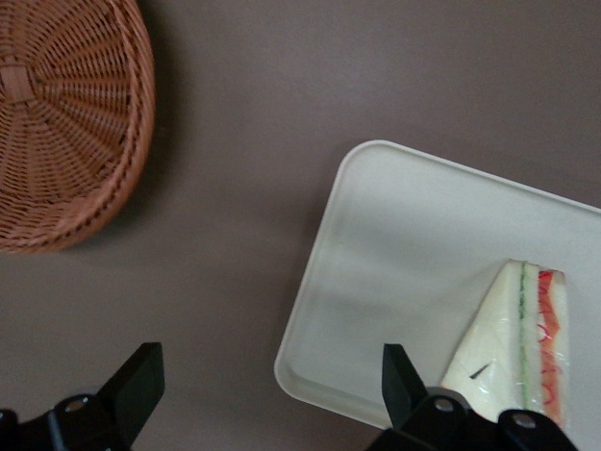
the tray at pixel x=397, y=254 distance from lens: 33.9 centimeters
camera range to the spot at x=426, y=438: 8.9 centimeters
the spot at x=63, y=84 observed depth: 33.4 centimeters
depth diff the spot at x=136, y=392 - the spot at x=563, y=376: -12.9 centimeters
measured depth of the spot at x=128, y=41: 27.0 centimeters
